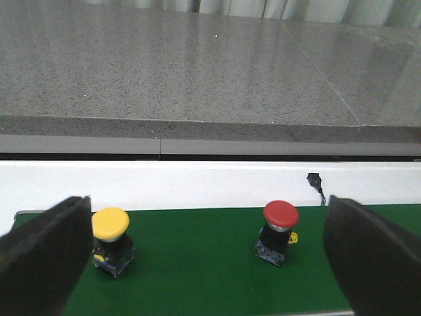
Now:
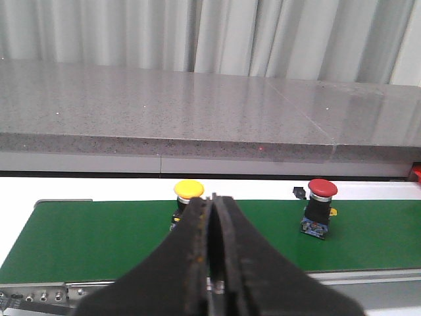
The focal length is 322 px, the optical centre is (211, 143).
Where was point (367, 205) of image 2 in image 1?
[394, 214]
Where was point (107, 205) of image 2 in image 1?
hidden
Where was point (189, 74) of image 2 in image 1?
[194, 15]
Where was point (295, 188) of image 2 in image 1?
[309, 175]
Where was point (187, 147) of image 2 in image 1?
[190, 130]
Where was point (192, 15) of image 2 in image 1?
out of view
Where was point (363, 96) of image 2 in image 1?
[393, 48]
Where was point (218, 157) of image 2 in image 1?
[225, 140]
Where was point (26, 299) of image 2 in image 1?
out of view
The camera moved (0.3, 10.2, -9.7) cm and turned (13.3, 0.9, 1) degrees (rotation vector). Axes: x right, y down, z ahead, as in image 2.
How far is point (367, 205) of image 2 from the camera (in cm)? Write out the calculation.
In image 1: (394, 214)
Lens distortion: small
Without the rotation = (394, 214) rotated by (-13.3, -0.9, -1) degrees = (404, 294)
Parallax in y = 294 − 205 = 89 px
Pixels from centre = 294 − 143 = 151 px
Depth = (focal length × move down − pixels from centre × move ahead) ÷ parallax = (322 × 10.2 − 151 × (-9.7)) ÷ 89 = (3284.4 − (-1464.7)) ÷ 89 = 4749.1 ÷ 89 = 53.4 cm
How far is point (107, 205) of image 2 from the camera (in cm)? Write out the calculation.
In image 1: hidden, so can't triangulate
Depth ≈ 47.6 cm
